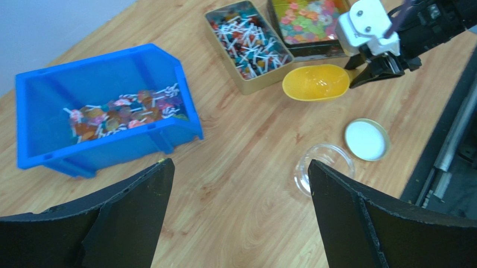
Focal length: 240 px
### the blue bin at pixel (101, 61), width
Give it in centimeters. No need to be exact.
17 centimeters

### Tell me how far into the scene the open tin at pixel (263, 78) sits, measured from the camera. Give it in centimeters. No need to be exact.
46 centimeters

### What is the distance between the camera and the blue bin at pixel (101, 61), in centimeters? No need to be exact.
38 centimeters

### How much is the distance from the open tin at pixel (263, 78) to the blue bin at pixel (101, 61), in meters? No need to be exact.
0.27 meters

